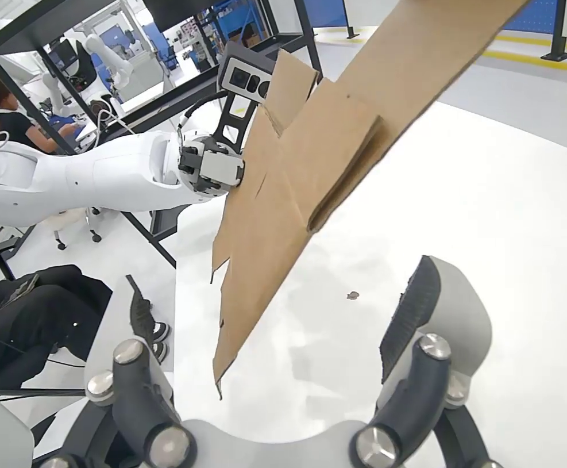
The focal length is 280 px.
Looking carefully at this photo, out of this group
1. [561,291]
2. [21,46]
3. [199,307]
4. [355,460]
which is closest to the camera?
[355,460]

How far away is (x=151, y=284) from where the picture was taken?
133.3 cm

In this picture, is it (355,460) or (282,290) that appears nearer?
(355,460)

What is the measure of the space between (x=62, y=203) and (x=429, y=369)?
528 mm

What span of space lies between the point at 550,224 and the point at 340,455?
0.372 m

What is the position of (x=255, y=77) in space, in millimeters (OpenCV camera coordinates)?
(-29, -157, 284)

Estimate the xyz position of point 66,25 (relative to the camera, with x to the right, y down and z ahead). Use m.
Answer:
(-0.623, -0.599, 0.762)

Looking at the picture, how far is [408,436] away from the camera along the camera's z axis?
59 mm

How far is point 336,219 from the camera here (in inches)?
16.90

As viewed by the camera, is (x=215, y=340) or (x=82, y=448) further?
(x=215, y=340)

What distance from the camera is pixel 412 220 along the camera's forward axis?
0.373 meters

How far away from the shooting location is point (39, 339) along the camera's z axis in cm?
74.6

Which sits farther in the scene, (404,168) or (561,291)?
(404,168)

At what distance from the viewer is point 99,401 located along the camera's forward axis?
0.071 metres

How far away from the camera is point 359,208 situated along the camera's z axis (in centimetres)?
42.6

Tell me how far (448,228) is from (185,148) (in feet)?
1.036

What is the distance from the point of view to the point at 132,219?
0.927m

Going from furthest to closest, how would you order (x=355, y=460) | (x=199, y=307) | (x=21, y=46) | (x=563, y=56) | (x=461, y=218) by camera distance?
(x=563, y=56)
(x=21, y=46)
(x=199, y=307)
(x=461, y=218)
(x=355, y=460)

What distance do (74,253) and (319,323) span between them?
2.122 meters

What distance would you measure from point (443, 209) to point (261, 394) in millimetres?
320

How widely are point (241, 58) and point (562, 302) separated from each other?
379 mm

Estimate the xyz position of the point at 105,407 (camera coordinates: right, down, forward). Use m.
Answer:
(-0.049, 0.047, 0.073)

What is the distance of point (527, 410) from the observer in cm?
19.4
